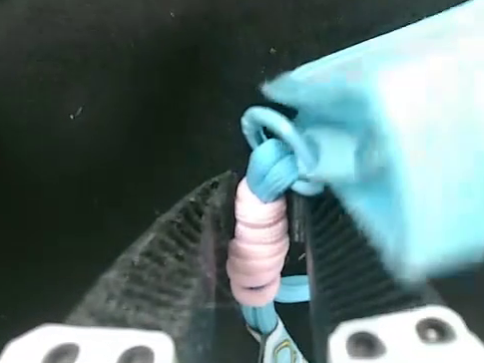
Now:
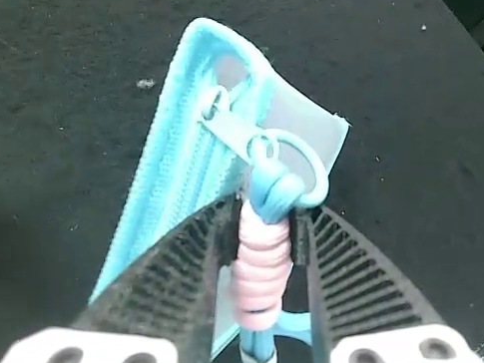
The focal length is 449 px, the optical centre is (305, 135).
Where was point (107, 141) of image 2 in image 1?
out of view
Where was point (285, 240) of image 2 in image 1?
moved
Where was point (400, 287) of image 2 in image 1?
on the gripper
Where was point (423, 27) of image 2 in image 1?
out of view
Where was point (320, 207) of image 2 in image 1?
on the gripper
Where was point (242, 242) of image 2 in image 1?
moved
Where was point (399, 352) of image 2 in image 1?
on the gripper
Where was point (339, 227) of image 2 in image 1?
on the gripper
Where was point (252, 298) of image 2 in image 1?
moved
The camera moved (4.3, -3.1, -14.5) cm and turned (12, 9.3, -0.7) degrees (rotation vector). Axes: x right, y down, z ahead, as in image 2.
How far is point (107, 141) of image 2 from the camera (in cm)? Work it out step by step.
Match in image 1: out of view, so can't triangulate
Estimated depth ≈ 30.1 cm
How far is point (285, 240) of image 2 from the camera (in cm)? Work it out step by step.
Match in image 1: it moved, so can't triangulate
Estimated depth ≈ 13.1 cm
